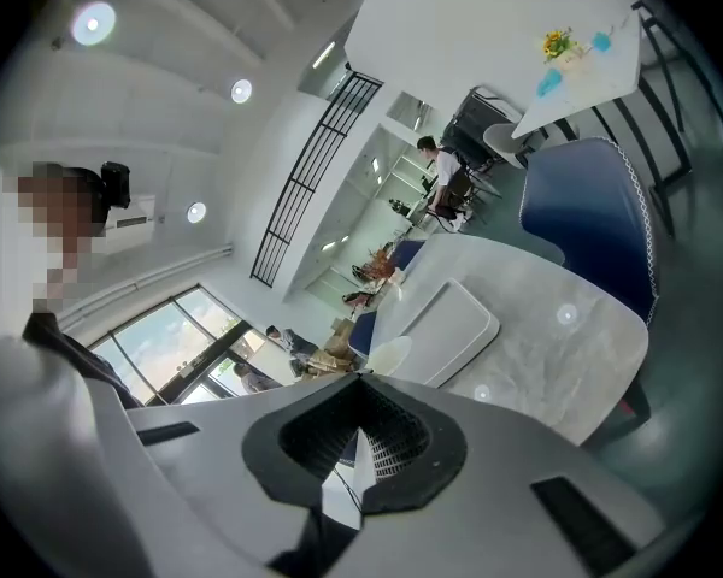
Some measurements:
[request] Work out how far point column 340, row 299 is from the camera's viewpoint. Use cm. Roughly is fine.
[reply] roughly 624 cm
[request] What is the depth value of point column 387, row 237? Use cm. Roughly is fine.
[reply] roughly 579 cm
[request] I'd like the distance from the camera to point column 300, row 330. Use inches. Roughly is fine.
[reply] roughly 175 in
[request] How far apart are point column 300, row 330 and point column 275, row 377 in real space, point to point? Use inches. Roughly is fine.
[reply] roughly 53 in
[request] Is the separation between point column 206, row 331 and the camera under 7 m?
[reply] yes
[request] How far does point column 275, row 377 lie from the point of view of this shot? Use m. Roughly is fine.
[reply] roughly 3.35 m
